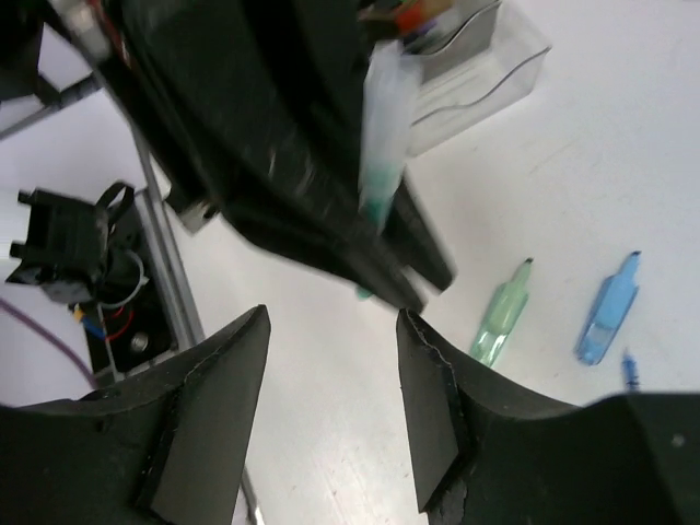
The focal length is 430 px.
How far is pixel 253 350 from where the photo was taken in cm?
12.8

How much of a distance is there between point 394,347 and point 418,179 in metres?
0.181

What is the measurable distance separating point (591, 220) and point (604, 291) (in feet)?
0.244

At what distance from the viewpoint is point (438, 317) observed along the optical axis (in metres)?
0.412

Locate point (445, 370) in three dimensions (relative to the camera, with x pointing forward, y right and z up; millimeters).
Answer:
(90, 20, -21)

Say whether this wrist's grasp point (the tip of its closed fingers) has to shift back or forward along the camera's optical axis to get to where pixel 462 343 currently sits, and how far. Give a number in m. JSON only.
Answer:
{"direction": "forward", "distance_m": 0.251}

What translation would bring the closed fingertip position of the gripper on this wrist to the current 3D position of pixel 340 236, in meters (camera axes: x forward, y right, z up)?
(-0.015, 0.003, 0.027)

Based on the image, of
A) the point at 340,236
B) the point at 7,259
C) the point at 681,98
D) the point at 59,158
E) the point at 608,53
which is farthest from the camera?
the point at 59,158

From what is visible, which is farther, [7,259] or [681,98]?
[681,98]

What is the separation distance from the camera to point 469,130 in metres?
0.468

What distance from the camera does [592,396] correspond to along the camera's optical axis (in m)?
0.367

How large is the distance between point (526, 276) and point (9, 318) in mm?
585

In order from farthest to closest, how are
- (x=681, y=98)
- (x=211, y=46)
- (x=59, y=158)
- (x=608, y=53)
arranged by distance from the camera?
(x=59, y=158), (x=608, y=53), (x=681, y=98), (x=211, y=46)

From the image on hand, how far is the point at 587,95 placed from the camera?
0.455 meters

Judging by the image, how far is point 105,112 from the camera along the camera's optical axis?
22.78 inches

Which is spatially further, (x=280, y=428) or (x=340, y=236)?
(x=280, y=428)

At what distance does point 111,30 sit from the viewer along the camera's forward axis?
0.317 ft

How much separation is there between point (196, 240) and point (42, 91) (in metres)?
0.313

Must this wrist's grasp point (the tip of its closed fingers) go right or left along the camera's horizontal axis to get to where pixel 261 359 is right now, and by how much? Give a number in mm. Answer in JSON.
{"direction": "left", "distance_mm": 23}

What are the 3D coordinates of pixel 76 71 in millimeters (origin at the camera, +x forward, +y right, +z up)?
(600, -389, 280)

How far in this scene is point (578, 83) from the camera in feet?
1.516

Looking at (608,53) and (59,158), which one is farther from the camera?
(59,158)

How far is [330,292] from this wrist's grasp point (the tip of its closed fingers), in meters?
0.291

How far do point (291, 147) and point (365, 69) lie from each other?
0.035 meters

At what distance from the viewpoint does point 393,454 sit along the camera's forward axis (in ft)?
1.253

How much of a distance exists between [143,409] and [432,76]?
507mm

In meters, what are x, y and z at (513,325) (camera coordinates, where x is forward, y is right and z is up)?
(0.391, 0.149, -0.052)
